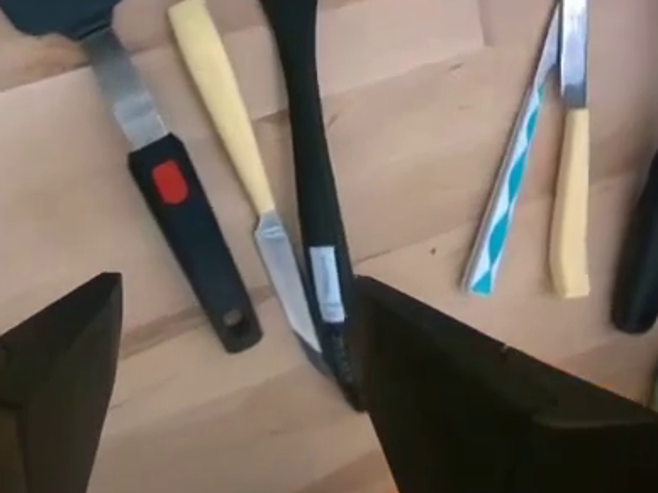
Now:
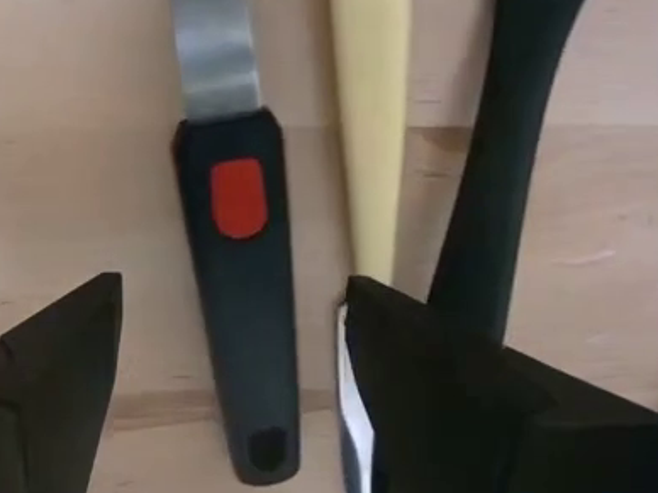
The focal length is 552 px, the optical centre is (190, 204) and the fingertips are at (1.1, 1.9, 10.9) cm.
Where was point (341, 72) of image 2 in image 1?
[205, 101]
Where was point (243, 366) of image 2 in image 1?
[207, 278]
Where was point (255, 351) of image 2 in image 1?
[210, 267]
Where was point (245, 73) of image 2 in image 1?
[153, 117]
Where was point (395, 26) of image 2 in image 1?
[225, 70]
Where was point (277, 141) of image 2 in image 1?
[181, 147]
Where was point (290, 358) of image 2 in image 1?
[234, 271]
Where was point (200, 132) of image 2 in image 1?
[140, 154]
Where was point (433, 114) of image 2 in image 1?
[266, 108]
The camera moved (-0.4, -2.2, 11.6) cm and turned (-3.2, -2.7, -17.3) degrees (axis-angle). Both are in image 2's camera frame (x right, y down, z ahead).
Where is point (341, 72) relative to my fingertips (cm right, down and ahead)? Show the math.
Same point in image 1: (205, 101)
Lens distortion: small
With the camera's turn undone = (205, 101) rotated by (3.2, 2.7, 17.3) degrees = (266, 82)
Disparity in x = 266 - 341 = -75 px
Pixels from centre = 266 - 190 = 76 px
Depth = (focal length * move right - pixels from centre * move ahead) / disparity = (552 * (-0.4) - 76 * 11.6) / (-75) = (-220.8 - 881.6) / (-75) = -1102.4 / (-75) = 14.7 cm
Right of the camera = (x - centre x) * depth / focal length = (341 - 190) * 14.7 / 552 = 4.0 cm
Down from the camera = (y - centre y) * depth / focal length = (72 - 204) * 14.7 / 552 = -3.5 cm
Offset = (right, down, depth) - fingertips = (4.0, -3.5, 14.7) - (1.1, 1.9, 10.9) = (2.9, -5.4, 3.8) cm
If I closed now, would that point be between the fingertips? no
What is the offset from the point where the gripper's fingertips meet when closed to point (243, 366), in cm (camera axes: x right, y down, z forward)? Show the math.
Same point in image 1: (207, 278)
Lens distortion: small
With the camera's turn undone = (207, 278) rotated by (3.2, 2.7, 17.3) degrees = (214, 253)
Disparity in y = 253 - 366 = -113 px
Pixels from centre = 253 - 204 = 49 px
Depth = (focal length * move down - pixels from centre * move ahead) / disparity = (552 * (-2.2) - 49 * 11.6) / (-113) = (-1214.4 - 568.4) / (-113) = -1782.8 / (-113) = 15.8 cm
Right of the camera = (x - centre x) * depth / focal length = (243 - 190) * 15.8 / 552 = 1.5 cm
Down from the camera = (y - centre y) * depth / focal length = (366 - 204) * 15.8 / 552 = 4.6 cm
Offset = (right, down, depth) - fingertips = (1.5, 4.6, 15.8) - (1.1, 1.9, 10.9) = (0.4, 2.7, 4.9) cm
If I closed now, would that point be between the fingertips? no
